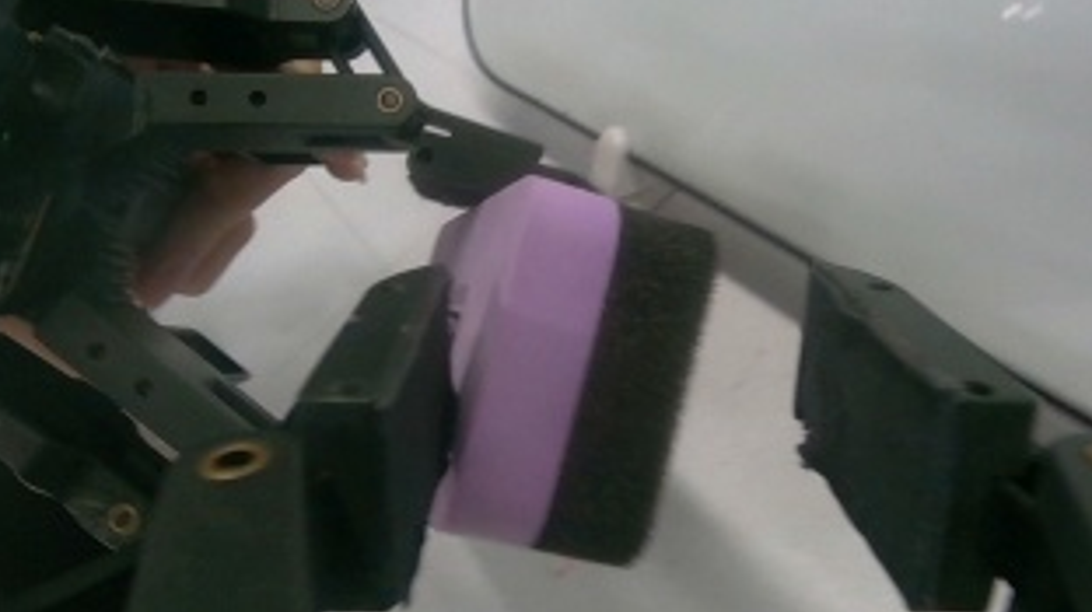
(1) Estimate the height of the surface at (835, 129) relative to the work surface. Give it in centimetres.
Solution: 5.5 cm
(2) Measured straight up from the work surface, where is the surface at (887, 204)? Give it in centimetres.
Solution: 4.6 cm
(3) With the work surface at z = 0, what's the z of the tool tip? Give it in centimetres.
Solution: 10.0 cm
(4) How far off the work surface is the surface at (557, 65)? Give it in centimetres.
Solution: 4.0 cm
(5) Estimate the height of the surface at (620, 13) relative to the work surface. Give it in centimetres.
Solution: 6.0 cm
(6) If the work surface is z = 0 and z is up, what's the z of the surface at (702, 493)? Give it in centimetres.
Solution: 0.0 cm
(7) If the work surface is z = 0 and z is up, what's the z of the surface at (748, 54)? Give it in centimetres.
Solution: 6.2 cm
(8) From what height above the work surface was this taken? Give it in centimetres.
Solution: 18.6 cm
